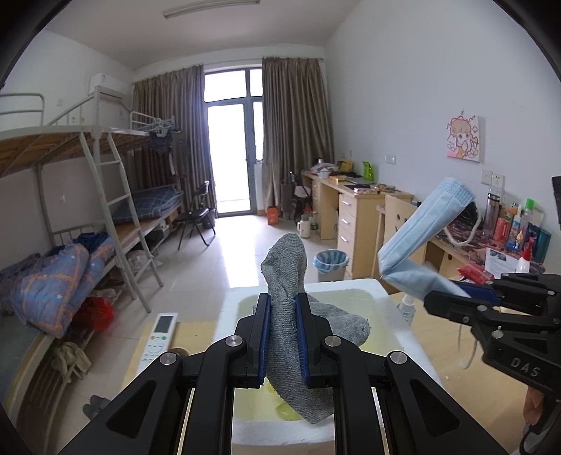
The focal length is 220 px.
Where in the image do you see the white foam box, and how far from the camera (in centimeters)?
(388, 301), 20.2 centimeters

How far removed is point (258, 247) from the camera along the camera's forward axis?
8.155 feet

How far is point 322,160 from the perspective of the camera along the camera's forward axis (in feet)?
9.89

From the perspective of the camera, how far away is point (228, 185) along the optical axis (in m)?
3.49

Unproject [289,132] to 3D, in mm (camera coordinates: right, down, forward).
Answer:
(105, -1758, 3087)

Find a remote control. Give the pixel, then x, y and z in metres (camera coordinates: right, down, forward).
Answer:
[158,336], at (-0.234, 0.174, 0.331)

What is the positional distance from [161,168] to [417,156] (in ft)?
11.53

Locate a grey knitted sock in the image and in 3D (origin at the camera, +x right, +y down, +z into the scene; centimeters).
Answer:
(288, 280), at (0.3, 2.1, 12.3)

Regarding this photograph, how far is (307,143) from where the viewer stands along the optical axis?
3177 millimetres

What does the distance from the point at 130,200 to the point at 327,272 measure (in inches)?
66.06

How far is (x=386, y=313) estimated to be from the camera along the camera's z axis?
0.620ft

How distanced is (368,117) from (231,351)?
260.2cm

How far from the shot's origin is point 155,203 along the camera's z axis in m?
2.54

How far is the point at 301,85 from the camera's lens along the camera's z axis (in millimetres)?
2772

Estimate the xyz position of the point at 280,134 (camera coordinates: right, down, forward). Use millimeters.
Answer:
(-27, -1704, 3052)

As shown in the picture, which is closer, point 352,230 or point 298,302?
point 298,302

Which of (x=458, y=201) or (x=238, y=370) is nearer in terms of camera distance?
(x=238, y=370)

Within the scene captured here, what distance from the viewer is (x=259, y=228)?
3.03m

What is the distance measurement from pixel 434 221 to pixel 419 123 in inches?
69.80

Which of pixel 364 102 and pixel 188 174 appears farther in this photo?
pixel 188 174
